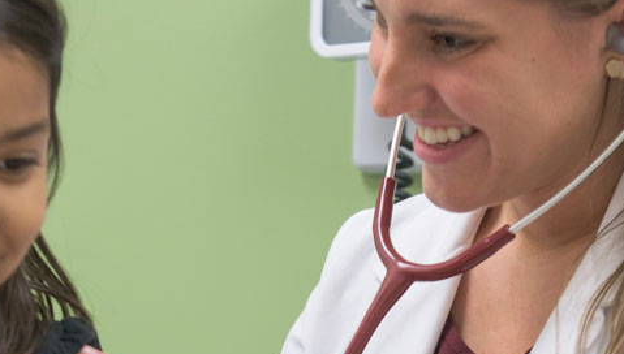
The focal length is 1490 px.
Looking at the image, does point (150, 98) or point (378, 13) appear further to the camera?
point (150, 98)

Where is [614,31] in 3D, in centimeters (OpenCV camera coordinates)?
(25, -12, 124)

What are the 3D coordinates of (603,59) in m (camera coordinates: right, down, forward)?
(0.24, -0.10, 1.25)

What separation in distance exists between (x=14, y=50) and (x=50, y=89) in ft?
0.19

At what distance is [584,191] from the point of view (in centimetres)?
138

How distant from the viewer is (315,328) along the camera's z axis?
4.95 feet

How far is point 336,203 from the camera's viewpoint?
6.27 ft

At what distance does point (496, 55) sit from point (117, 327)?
950mm

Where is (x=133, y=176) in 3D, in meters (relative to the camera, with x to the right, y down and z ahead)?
(-0.24, 0.00, 2.01)

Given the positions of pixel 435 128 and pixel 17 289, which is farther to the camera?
pixel 435 128

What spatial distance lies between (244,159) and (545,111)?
0.78 metres

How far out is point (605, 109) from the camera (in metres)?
1.31

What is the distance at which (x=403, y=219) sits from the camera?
1582 millimetres

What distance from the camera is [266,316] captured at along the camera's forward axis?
1.94 metres

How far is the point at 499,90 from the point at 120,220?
906 mm

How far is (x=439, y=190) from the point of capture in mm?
1268

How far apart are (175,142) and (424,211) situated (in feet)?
1.71

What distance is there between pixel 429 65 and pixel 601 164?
20cm

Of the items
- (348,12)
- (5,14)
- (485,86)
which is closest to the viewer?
(5,14)

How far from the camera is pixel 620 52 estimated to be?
125 cm

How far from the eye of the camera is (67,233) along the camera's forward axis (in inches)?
79.8

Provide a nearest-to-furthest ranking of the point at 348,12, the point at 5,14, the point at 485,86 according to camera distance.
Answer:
1. the point at 5,14
2. the point at 485,86
3. the point at 348,12

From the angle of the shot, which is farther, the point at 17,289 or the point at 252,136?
the point at 252,136
